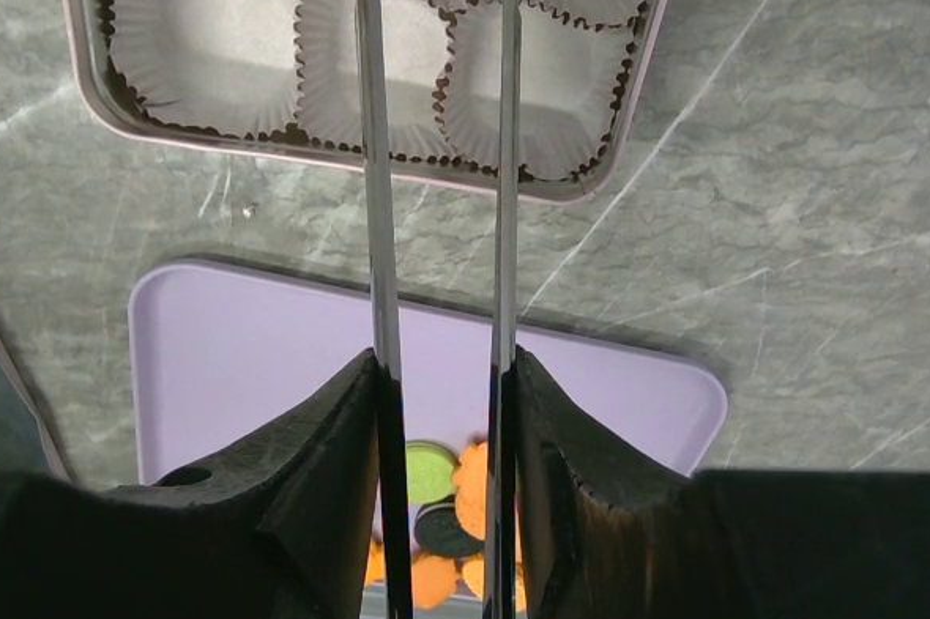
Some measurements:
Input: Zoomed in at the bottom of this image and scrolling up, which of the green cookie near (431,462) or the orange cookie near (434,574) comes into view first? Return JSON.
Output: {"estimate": "the orange cookie"}
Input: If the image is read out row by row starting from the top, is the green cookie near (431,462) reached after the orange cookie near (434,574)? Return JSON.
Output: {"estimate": "no"}
